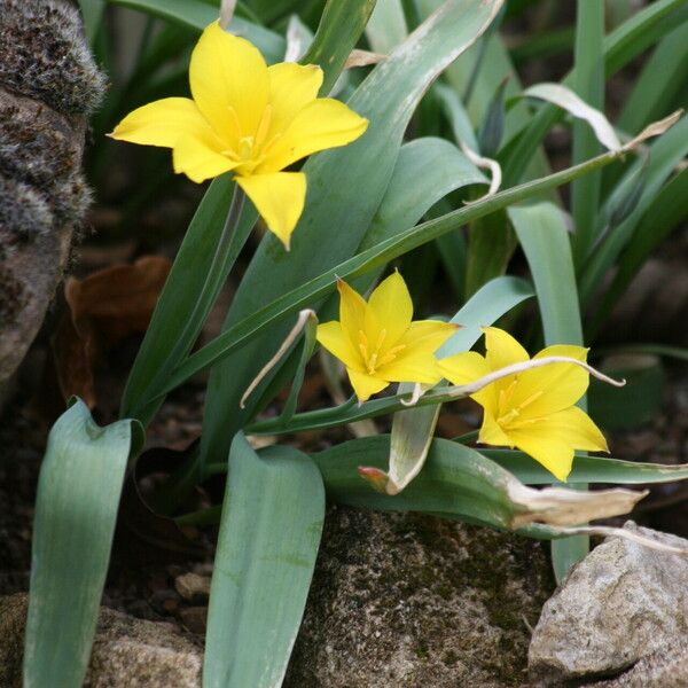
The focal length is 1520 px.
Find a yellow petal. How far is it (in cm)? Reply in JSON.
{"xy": [228, 83], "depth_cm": 58.8}
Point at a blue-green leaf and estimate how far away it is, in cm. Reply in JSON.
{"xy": [72, 544], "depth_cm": 57.2}
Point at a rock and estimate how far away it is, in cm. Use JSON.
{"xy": [417, 604], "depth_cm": 64.6}
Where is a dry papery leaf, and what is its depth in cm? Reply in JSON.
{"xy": [103, 319], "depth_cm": 80.2}
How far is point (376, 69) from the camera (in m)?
0.688
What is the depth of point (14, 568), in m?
0.714
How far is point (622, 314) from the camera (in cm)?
95.3
